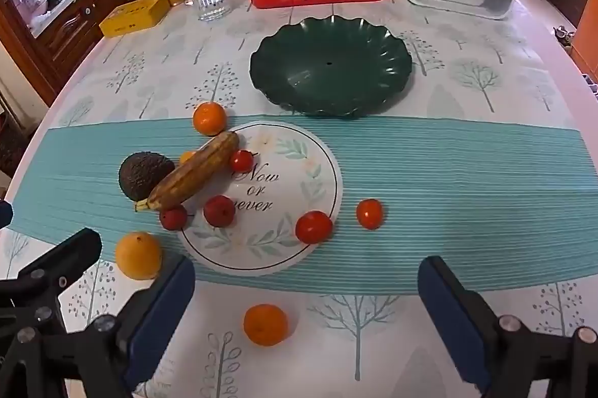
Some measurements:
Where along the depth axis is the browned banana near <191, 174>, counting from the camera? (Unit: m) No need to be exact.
0.31 meters.
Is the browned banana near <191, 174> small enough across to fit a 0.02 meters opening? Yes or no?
No.
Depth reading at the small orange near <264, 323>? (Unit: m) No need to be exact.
0.25 meters.
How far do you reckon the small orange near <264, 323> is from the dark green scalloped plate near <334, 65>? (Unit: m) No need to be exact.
0.37 meters.
